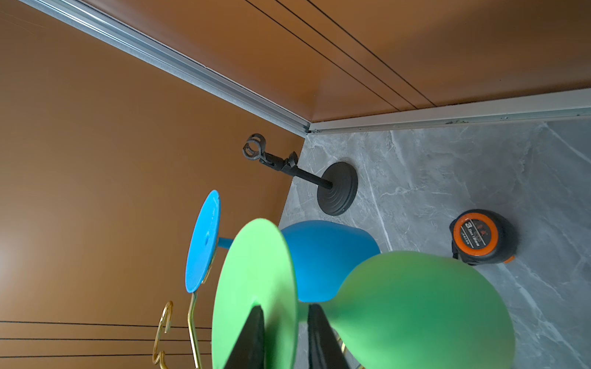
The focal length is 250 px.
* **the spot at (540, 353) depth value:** 0.249 meters
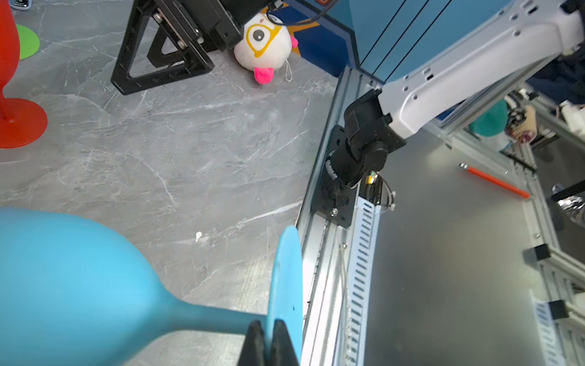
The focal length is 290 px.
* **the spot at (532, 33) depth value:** 0.305 meters
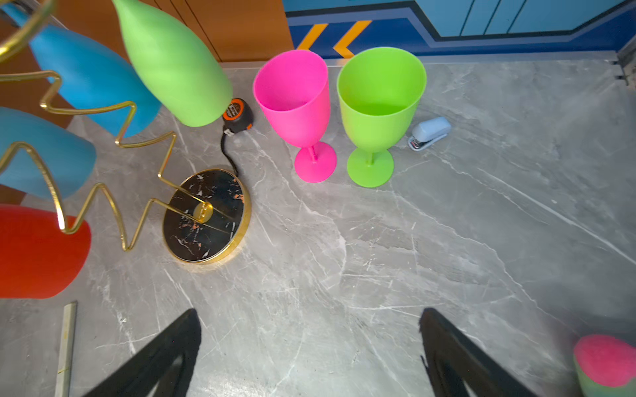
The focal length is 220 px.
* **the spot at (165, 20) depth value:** 0.211 meters
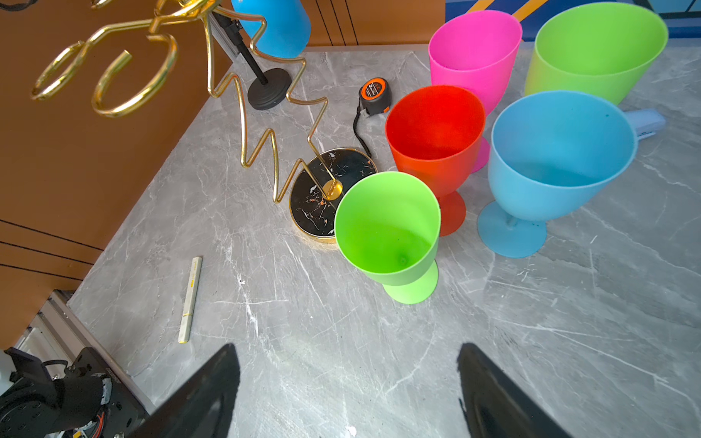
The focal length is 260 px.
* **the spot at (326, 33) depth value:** 0.613 meters
